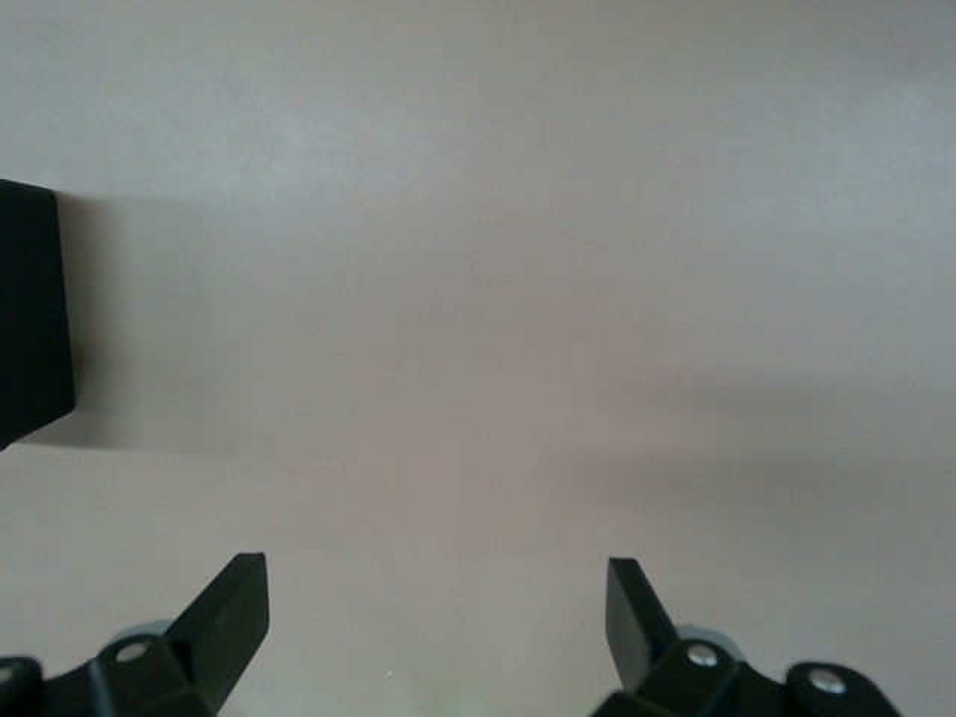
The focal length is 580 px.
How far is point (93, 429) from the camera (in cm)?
59.9
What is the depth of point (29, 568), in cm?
63.7
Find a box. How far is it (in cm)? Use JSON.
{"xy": [30, 314], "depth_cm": 52.7}
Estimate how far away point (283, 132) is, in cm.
52.6
